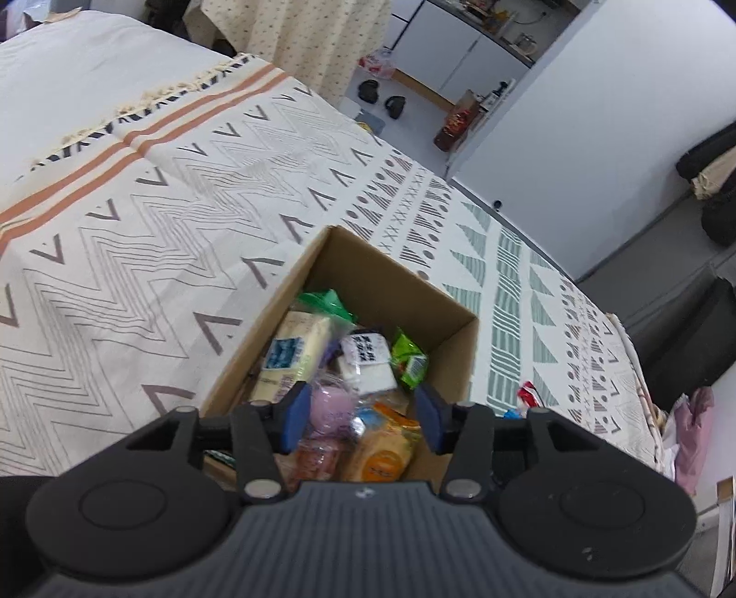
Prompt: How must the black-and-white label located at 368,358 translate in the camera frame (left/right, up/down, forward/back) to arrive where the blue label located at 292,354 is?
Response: 0.056 meters to the left, 0.010 meters up, 0.049 meters back

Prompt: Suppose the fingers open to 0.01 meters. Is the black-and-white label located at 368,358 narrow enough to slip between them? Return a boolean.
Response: false

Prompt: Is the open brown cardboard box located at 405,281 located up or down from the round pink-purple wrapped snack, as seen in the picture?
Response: up

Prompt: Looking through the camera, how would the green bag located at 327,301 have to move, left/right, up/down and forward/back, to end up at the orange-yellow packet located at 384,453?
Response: 0.047 meters to the right, 0.113 meters down, 0.058 meters back

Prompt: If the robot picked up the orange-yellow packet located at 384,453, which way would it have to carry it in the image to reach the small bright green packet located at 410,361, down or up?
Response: up

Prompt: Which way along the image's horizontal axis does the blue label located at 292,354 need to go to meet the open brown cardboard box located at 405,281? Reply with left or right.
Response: right

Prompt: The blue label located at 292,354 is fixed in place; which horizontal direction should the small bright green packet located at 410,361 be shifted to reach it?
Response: left

